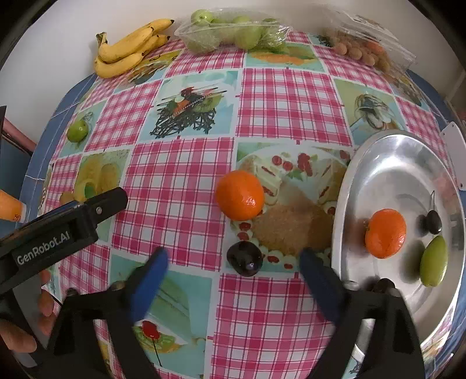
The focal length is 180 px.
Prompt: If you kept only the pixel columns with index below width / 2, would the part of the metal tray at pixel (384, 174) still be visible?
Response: No

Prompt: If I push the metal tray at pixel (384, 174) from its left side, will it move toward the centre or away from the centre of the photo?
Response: Away from the centre

